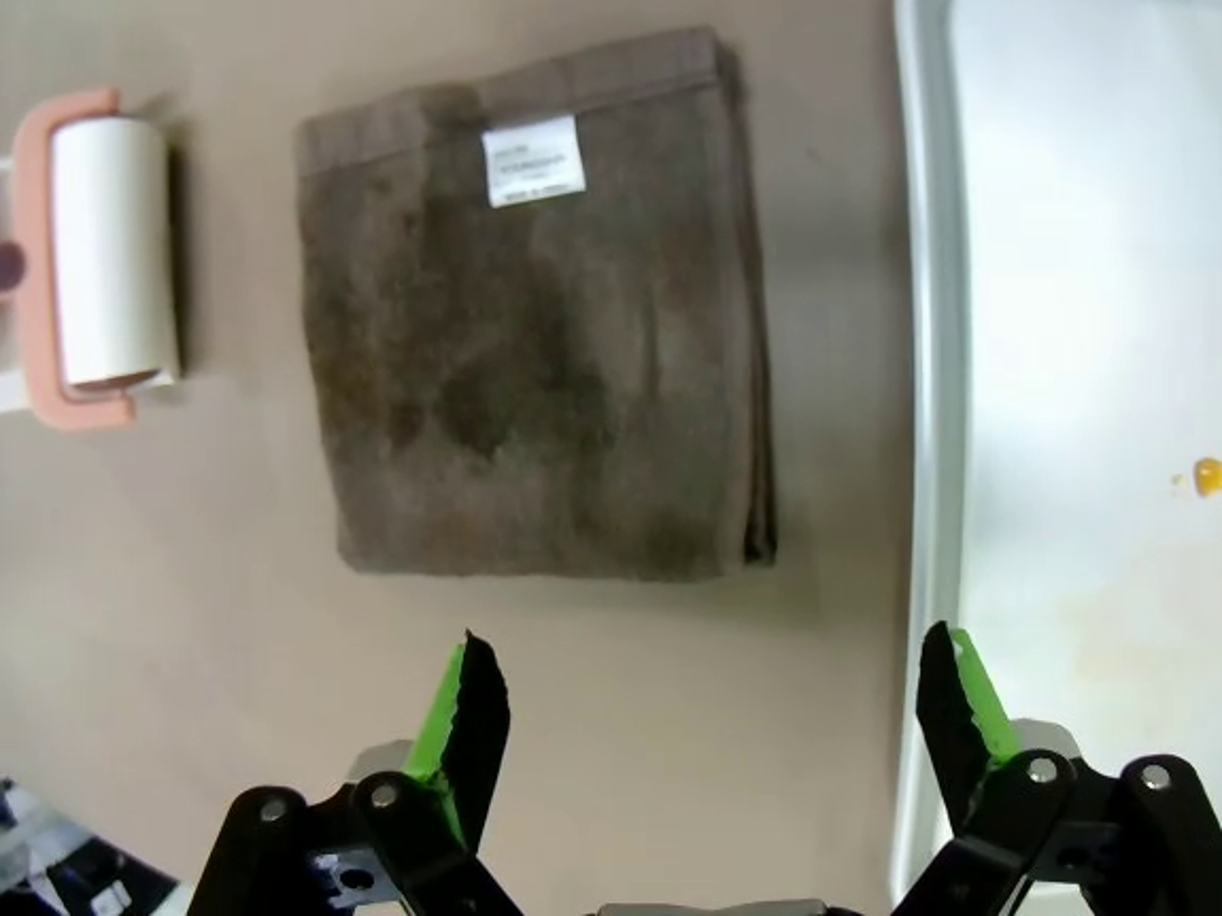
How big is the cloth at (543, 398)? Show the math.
Actual size ≈ 16.0 cm
Edges: (507, 72), (564, 575)
Apparent size = sqrt((564 - 507)^2 + (575 - 72)^2) = 506 px
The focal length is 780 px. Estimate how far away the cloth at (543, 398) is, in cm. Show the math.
Distance = focal length * actual size / apparent size = 780 * 16.0 / 506 = 24.7 cm
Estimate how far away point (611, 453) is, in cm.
23.6
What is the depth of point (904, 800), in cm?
21.4
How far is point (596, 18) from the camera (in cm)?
22.6
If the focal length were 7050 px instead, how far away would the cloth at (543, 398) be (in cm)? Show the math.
Distance = focal length * actual size / apparent size = 7050 * 16.0 / 506 = 222.9 cm
